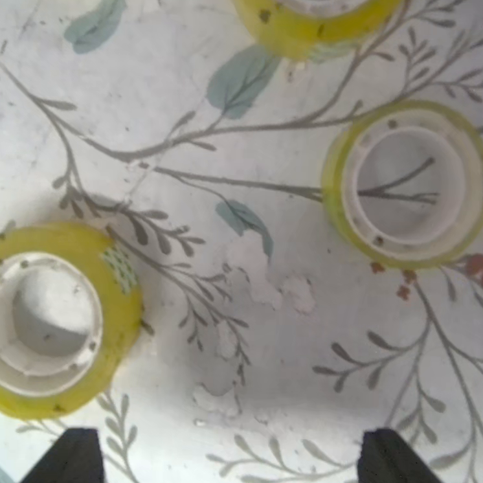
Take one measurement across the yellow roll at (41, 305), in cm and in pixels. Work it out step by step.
Actual size ≈ 4.7 cm
Edges: (25, 228), (65, 413)
Size in the image = sqrt((65 - 25)^2 + (413 - 228)^2) = 189 px
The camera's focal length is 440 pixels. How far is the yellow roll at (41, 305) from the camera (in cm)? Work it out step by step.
Depth = focal length * actual size / size in the image = 440 * 4.7 / 189 = 10.9 cm
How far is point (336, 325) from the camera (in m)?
0.13
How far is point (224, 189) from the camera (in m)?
0.13
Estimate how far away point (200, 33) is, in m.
0.13
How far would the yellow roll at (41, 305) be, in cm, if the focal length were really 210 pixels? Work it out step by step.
Depth = focal length * actual size / size in the image = 210 * 4.7 / 189 = 5.2 cm
